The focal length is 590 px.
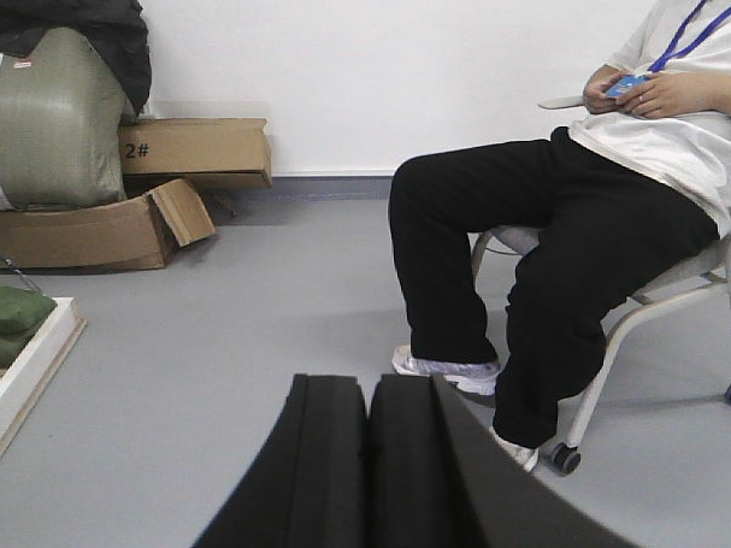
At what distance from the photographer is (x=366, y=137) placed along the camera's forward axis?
231.4 centimetres

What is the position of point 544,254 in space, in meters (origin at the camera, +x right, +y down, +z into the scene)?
(0.302, -0.032, 1.008)

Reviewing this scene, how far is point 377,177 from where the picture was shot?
7.899 ft

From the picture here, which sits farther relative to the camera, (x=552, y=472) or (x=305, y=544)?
(x=552, y=472)

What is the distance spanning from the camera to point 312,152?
7.699ft

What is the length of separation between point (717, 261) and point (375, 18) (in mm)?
1410

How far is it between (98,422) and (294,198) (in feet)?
4.266

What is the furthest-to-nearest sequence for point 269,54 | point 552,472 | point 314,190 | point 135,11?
point 314,190
point 269,54
point 135,11
point 552,472

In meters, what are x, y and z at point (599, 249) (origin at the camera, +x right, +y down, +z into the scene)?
(0.381, -0.039, 0.978)

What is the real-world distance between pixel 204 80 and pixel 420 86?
2.615 feet

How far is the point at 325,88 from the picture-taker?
7.231 ft

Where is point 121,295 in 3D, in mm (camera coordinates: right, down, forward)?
(-748, 66, 1840)

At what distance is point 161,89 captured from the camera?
86.98 inches

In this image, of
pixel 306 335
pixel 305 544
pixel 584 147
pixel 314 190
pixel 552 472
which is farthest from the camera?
pixel 314 190

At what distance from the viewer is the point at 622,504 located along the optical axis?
117.3 cm

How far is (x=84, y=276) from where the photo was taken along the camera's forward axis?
1.942 metres

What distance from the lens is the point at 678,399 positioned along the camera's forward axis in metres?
1.425

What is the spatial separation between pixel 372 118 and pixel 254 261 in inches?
28.72

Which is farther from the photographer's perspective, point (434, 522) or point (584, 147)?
point (584, 147)

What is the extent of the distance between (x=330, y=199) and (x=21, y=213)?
43.64 inches

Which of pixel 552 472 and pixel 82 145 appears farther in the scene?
pixel 82 145

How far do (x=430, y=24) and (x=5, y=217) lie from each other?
151.2 centimetres

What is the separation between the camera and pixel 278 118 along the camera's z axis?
89.35 inches
